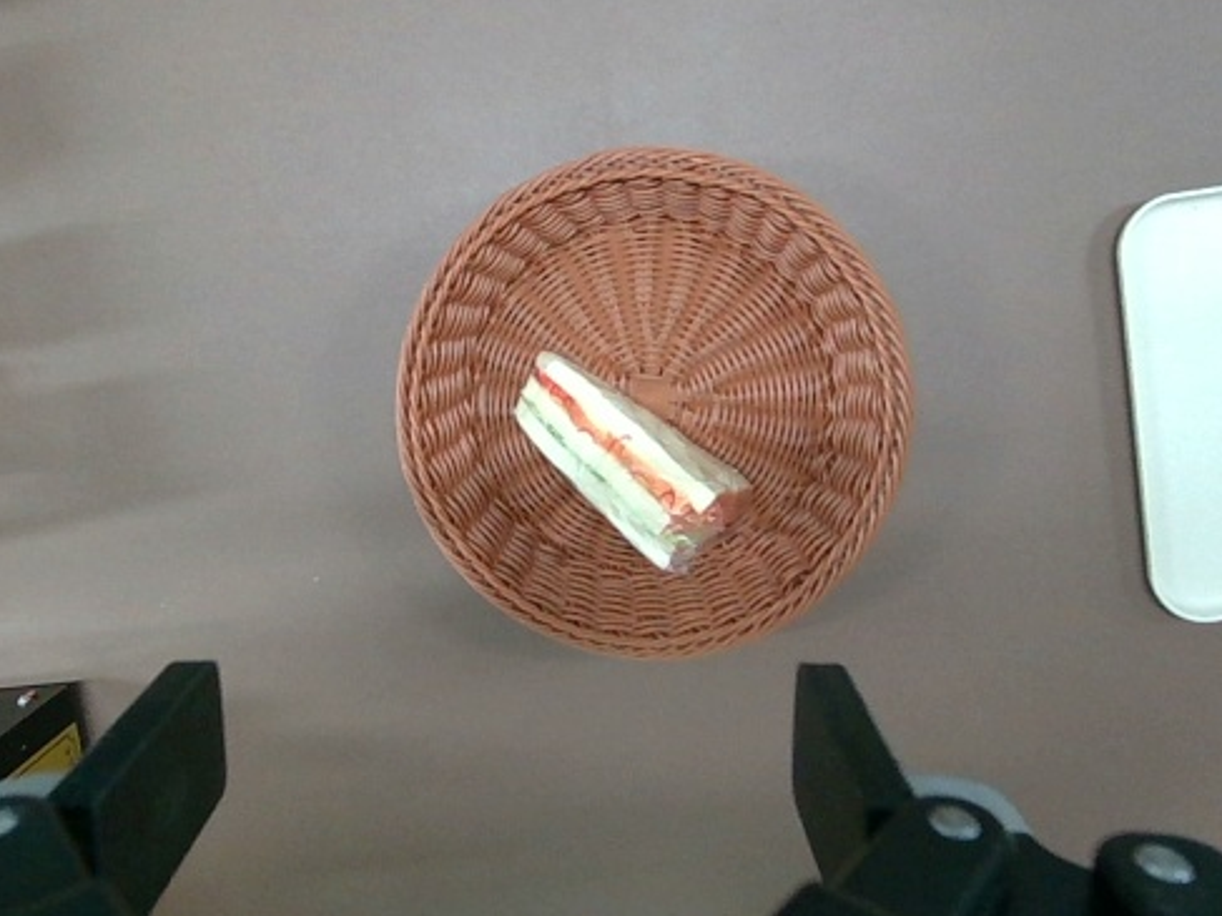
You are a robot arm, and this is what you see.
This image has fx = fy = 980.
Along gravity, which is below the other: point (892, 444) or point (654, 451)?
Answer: point (892, 444)
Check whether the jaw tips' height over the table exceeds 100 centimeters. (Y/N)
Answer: N
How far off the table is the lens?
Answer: 60.2 centimeters
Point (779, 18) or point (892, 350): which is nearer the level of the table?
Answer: point (779, 18)
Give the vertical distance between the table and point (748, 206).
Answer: 4.2 centimeters
